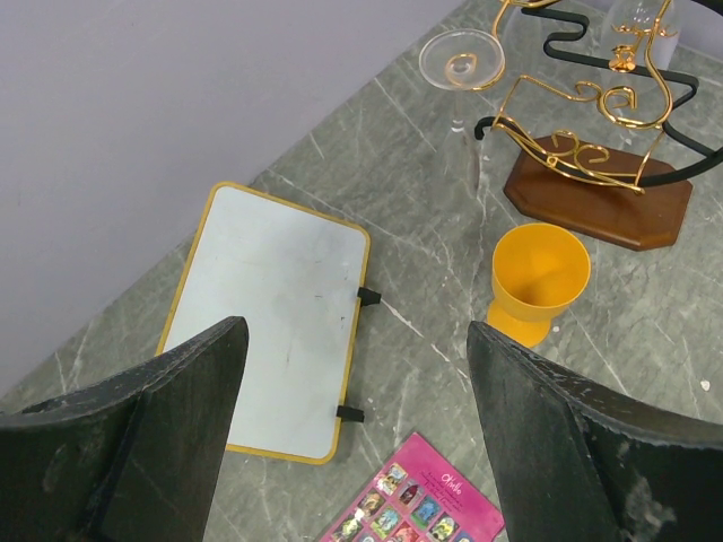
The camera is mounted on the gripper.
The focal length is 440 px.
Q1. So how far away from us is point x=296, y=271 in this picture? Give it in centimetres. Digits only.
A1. 54.1

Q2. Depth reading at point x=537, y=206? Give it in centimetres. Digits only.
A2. 58.3

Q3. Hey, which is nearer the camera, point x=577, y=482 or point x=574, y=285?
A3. point x=577, y=482

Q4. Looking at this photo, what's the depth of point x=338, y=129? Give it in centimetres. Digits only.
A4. 71.7

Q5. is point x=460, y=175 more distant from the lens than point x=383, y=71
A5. no

